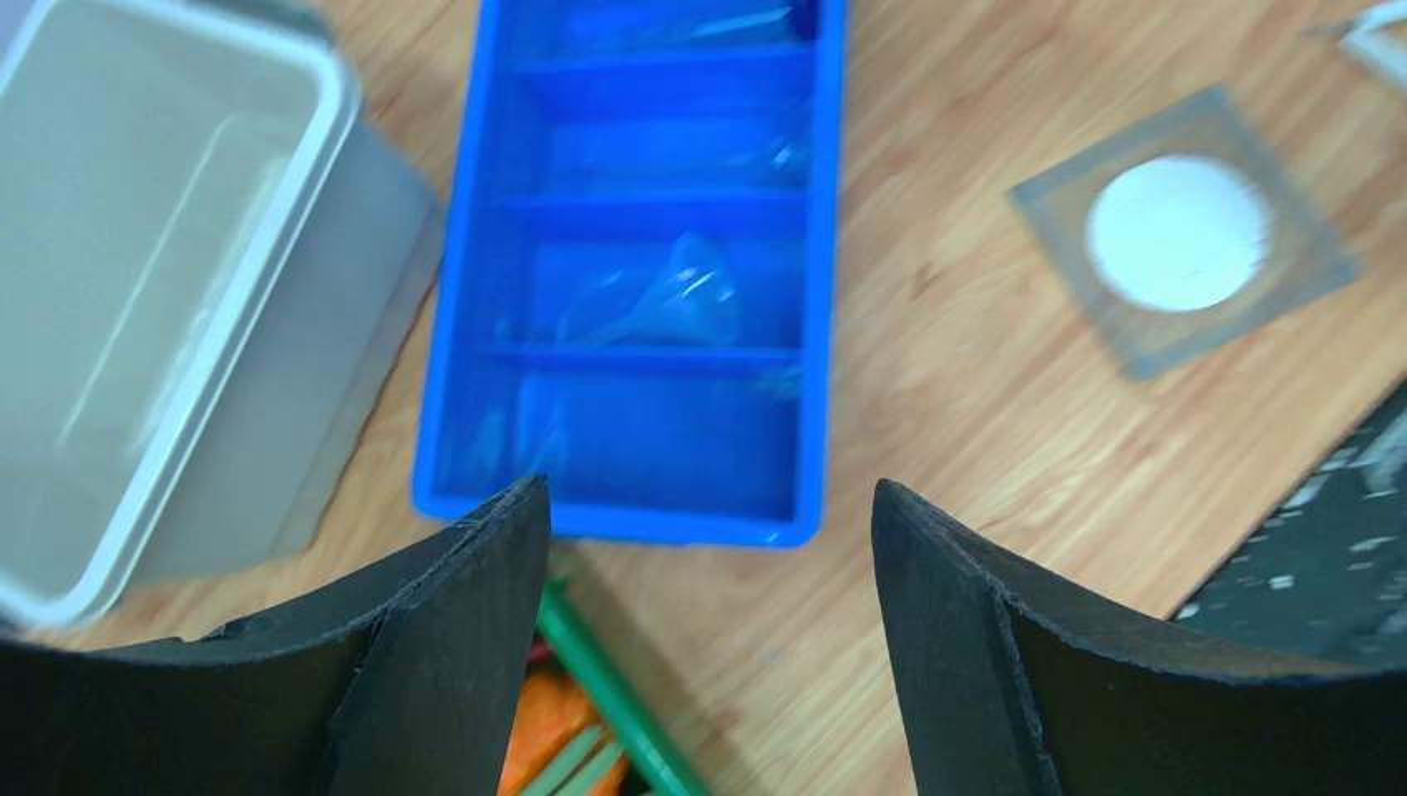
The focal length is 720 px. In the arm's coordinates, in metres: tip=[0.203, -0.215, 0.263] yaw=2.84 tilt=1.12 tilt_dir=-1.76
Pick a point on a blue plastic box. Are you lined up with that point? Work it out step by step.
Blue plastic box: at (603, 247)
Going straight down, the gripper lands at: (796, 526)
Error right in the picture ≈ -0.124 m
Error up in the picture ≈ 0.171 m
Picture right, in the arm's axes = (cos(yaw), sin(yaw)) = (cos(2.84), sin(2.84)) = (-0.955, 0.297)
Picture up, in the arm's axes = (-sin(yaw), cos(yaw)) = (-0.297, -0.955)
Move = error right × picture right + error up × picture up = -0.124 × (-0.955, 0.297) + 0.171 × (-0.297, -0.955) = (0.068, -0.200) m
Goal = tip + move = (0.203, -0.215) + (0.068, -0.200) = (0.271, -0.415) m
Length of the move = √(0.068² + (-0.200)²) = 0.211 m
Lined up (within 0.02 m)? 0.211 ≥ 0.02, so no
